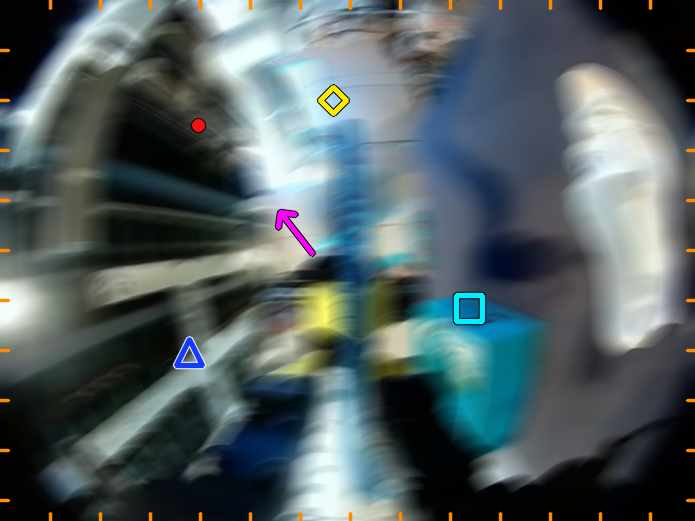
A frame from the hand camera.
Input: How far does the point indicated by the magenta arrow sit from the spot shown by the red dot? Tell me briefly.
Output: Just about 14.5 feet.
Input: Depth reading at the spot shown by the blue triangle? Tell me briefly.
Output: 12.5 feet or so.
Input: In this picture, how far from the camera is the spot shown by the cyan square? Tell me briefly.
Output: Approximately 1.6 feet.
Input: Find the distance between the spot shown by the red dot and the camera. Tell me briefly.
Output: Roughly 12.8 feet from the viewpoint.
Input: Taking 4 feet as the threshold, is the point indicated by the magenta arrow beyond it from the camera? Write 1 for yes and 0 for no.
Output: 1
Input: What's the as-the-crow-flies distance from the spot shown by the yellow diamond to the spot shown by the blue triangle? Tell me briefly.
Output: Approximately 16.9 feet.
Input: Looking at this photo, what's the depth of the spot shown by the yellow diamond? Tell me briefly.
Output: 6.4 feet, roughly.
